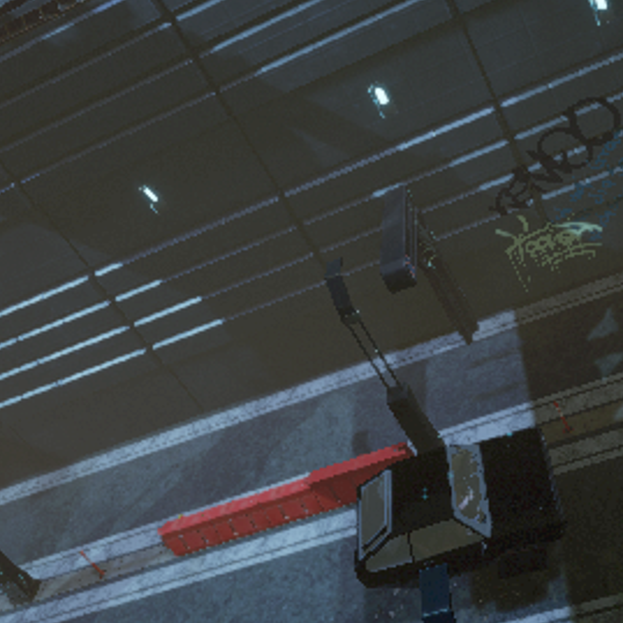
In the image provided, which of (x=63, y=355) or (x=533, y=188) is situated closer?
(x=533, y=188)

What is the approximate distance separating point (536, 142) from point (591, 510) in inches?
329

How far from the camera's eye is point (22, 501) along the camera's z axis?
26210 millimetres

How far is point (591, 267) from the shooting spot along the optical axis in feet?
64.1

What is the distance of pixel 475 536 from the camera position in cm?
1376

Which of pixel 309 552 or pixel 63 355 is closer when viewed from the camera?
pixel 309 552

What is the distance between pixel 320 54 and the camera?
16.6 m

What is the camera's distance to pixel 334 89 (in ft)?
56.7

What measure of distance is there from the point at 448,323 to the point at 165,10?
11.3 meters

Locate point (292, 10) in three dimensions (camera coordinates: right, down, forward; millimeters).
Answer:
(-394, -6870, 16099)

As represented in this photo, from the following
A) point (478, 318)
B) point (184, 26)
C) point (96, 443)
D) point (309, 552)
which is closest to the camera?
point (184, 26)

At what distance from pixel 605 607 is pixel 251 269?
38.5 ft

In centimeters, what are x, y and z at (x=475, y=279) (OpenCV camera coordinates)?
(462, -98, 2021)

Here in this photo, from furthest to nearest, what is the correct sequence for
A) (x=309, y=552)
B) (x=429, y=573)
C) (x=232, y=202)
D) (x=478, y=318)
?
(x=478, y=318) > (x=232, y=202) > (x=309, y=552) > (x=429, y=573)

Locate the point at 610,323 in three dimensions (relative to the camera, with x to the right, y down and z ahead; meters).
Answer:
(7.60, 0.23, 18.23)

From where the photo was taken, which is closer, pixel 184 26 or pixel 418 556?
pixel 418 556

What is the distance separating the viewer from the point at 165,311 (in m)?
21.9

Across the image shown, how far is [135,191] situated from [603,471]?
43.1 feet

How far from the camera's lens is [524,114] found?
1686cm

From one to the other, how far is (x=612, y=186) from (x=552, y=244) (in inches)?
90.7

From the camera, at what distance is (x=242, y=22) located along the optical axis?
1636 centimetres

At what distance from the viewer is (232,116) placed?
1815 cm

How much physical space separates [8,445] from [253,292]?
35.0ft
